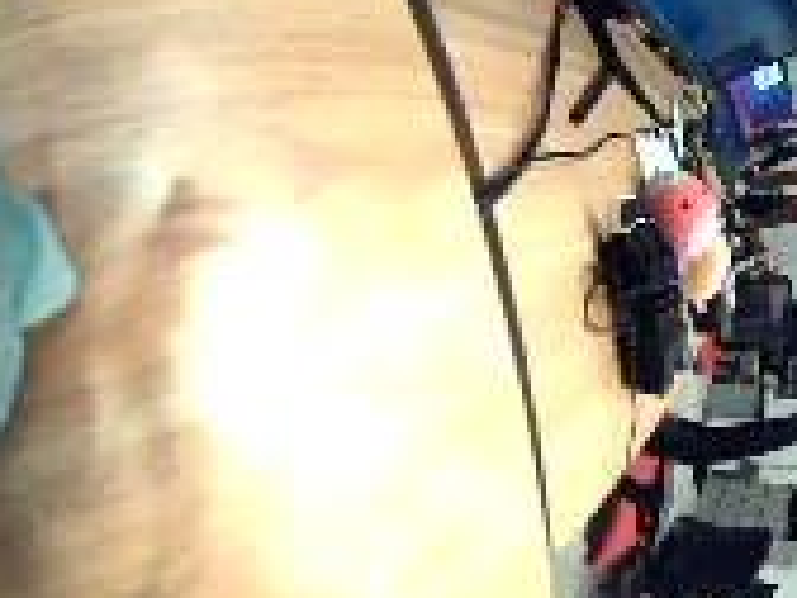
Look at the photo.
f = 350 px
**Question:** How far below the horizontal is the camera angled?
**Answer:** 57°

